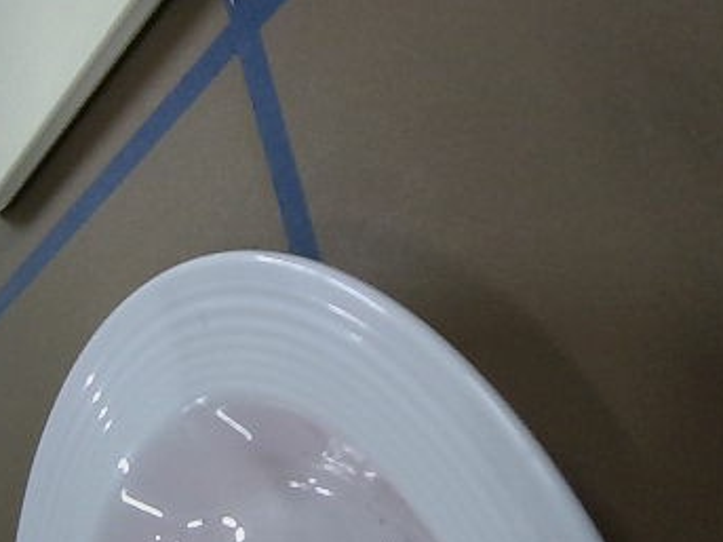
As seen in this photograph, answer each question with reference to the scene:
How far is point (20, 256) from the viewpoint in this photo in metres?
0.373

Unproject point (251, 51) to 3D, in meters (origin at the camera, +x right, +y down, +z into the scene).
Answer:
(-0.029, -0.059, 0.259)

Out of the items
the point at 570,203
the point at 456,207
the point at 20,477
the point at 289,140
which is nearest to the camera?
the point at 570,203

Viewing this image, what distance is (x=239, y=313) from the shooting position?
0.198 metres

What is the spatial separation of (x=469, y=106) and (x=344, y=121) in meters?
0.039

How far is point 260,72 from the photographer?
256mm

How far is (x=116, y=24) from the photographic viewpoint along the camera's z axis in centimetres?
28.8

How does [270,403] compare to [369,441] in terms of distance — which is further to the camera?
[270,403]

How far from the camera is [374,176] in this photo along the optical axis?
0.222m

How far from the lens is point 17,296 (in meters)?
0.373

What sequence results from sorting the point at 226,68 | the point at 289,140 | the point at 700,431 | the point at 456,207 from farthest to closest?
the point at 226,68, the point at 289,140, the point at 456,207, the point at 700,431

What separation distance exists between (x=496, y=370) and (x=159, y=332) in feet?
0.259

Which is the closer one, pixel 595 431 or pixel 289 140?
pixel 595 431

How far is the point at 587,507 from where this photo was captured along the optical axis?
0.177m

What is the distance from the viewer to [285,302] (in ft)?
0.606

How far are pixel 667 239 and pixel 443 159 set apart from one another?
55 mm

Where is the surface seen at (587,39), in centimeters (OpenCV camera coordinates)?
(4.1, -4.2, 18.0)

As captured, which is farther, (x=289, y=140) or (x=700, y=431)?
(x=289, y=140)

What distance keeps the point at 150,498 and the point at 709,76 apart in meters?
0.161

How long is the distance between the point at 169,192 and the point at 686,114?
0.166m

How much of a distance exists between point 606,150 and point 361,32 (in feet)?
0.244

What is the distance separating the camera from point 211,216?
271 millimetres

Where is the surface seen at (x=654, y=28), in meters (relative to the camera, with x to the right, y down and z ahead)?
(0.050, -0.042, 0.170)
